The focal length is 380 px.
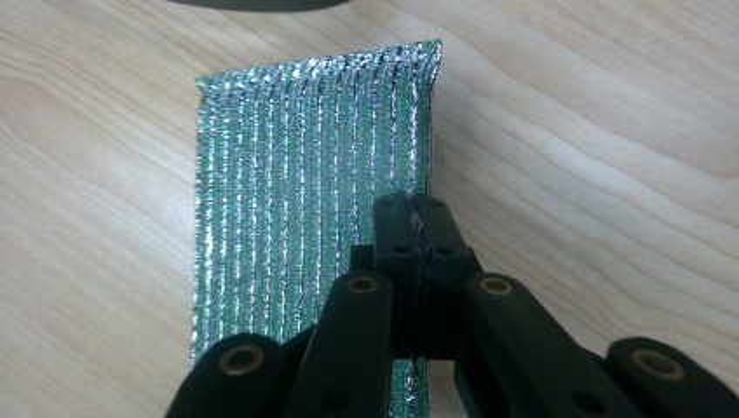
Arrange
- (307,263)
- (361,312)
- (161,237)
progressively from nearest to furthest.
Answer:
(361,312)
(307,263)
(161,237)

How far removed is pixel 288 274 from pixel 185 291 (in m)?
0.052

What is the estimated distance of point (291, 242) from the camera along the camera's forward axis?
127 mm

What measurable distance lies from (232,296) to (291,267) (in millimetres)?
23

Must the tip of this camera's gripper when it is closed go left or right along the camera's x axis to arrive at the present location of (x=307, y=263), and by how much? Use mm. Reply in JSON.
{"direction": "left", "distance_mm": 29}

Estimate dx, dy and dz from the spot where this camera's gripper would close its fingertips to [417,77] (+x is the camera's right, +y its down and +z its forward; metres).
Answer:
(0.006, -0.047, 0.004)

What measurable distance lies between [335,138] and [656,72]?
120 millimetres

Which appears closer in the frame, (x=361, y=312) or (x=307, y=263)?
(x=361, y=312)

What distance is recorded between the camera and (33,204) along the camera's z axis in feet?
0.510

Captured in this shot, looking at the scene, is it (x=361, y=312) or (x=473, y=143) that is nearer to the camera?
(x=361, y=312)

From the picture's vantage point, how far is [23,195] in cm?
15.6

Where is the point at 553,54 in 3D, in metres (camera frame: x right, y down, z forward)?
(0.069, -0.058, 0.141)

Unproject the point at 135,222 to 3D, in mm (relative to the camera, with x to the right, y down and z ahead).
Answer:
(-94, 5, 152)

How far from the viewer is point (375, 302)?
2.72 inches

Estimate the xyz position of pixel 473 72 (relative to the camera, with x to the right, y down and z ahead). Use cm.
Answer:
(3.9, -5.2, 14.3)

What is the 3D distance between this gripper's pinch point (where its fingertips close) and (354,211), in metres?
0.019

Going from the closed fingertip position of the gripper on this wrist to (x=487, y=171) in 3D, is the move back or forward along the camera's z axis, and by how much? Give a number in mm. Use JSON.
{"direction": "forward", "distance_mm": 29}

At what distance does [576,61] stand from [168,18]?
16.1cm

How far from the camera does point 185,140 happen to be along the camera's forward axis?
0.151m

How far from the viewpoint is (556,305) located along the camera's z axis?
13.9 centimetres

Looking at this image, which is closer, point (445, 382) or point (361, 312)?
point (361, 312)

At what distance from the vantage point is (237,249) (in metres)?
0.128

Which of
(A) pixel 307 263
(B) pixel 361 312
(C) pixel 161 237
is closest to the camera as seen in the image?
(B) pixel 361 312

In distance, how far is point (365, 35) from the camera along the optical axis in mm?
147

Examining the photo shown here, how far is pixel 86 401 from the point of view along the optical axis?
0.152 metres

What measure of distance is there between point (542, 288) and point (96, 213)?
0.178m

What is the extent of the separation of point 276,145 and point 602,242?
0.122m
